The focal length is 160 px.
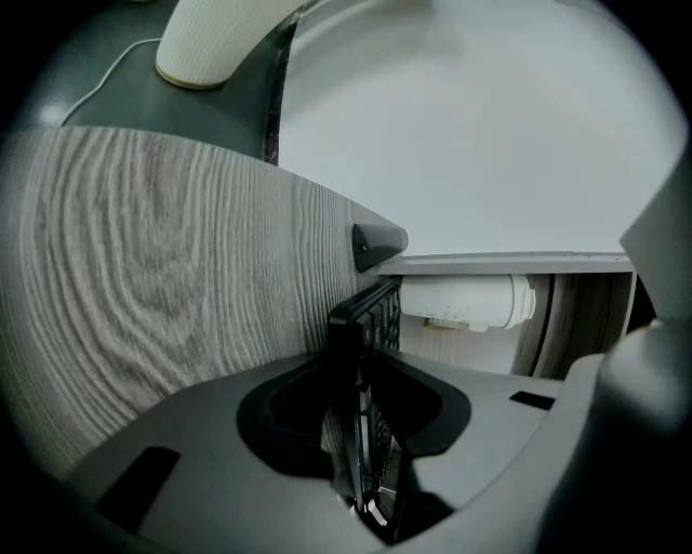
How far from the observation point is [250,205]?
0.06m

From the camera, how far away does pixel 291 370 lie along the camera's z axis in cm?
7.1

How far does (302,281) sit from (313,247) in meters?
0.02

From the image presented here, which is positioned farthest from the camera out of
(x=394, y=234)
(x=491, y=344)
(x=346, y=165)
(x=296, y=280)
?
(x=346, y=165)

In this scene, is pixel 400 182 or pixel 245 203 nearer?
pixel 245 203

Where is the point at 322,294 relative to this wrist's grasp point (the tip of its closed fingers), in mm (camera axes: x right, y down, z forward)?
(-25, -41, -2)

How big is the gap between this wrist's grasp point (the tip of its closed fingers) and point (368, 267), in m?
0.07

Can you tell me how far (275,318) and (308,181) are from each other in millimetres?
85

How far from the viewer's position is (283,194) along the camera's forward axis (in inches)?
3.13

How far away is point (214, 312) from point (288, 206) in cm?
6.3

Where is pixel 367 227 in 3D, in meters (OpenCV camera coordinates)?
(0.018, -0.044, 0.144)

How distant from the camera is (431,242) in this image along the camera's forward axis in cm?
26.6

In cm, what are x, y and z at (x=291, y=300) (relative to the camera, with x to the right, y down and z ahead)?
(-3.1, 1.3, 8.7)

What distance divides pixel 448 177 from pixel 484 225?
0.336 feet

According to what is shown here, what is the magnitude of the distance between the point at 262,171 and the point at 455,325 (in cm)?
30.1

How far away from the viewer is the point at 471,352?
0.26 m

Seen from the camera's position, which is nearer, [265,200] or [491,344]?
[265,200]

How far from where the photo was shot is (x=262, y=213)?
0.229 ft

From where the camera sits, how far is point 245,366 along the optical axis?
0.206 feet

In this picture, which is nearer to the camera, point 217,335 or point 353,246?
point 217,335

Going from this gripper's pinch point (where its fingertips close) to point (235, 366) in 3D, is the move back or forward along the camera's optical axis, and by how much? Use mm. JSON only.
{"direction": "back", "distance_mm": 51}

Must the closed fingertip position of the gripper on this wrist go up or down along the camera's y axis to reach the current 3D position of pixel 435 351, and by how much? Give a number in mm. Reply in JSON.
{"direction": "down", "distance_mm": 101}

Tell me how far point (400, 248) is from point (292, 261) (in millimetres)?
175

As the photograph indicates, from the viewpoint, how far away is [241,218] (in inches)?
2.42

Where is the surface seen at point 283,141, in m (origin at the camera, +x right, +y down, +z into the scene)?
(-0.204, -0.432, 0.415)

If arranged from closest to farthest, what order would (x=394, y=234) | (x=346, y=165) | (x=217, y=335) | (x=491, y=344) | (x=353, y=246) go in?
(x=217, y=335) < (x=353, y=246) < (x=394, y=234) < (x=491, y=344) < (x=346, y=165)

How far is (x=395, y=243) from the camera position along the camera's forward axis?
7.78 inches
